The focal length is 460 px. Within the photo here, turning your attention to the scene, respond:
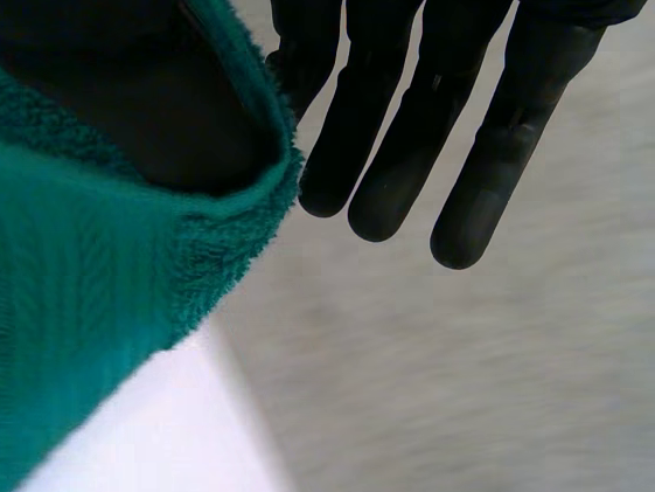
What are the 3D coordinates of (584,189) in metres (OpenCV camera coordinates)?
(0.304, -0.066, 0.549)

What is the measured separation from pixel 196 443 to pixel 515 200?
0.468 m

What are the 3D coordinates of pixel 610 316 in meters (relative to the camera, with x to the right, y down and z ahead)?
(0.340, 0.085, 0.556)

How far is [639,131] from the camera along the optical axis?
0.532 meters

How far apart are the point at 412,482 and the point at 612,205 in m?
0.438

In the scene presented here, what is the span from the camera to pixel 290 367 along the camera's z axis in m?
0.643

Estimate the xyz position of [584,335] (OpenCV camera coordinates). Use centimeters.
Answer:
(31.4, 11.0, 56.4)

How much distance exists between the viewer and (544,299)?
56.9cm

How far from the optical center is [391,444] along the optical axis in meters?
0.625

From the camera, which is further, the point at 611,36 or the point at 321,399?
the point at 321,399

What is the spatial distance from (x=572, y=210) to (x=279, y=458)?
20.20 inches

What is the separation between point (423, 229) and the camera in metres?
0.590

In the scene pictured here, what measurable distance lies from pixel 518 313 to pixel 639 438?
20.8 cm

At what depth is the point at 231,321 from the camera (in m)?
0.654

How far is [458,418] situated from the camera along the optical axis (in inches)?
23.77

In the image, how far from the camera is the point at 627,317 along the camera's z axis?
0.553 meters

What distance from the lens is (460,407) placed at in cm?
60.2

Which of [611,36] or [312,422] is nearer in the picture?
[611,36]

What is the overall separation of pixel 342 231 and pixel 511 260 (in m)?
0.214

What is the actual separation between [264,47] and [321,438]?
54.2cm
